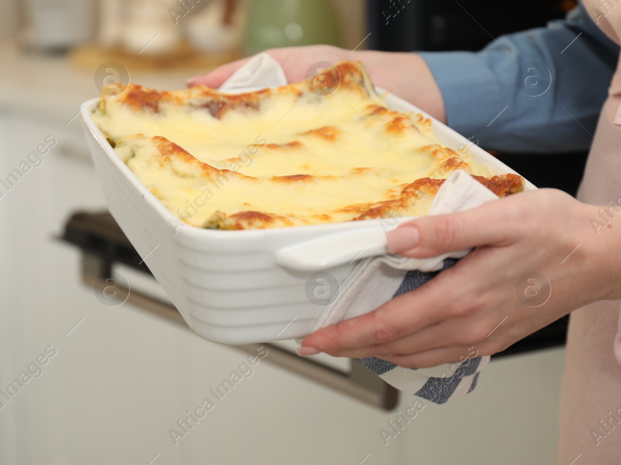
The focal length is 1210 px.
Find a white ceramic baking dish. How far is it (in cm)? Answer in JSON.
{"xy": [242, 258], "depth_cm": 77.8}
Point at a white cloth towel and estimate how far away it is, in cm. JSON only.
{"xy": [388, 267], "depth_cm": 81.0}
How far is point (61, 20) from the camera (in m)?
2.256
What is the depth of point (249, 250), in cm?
77.5
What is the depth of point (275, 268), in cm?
78.5
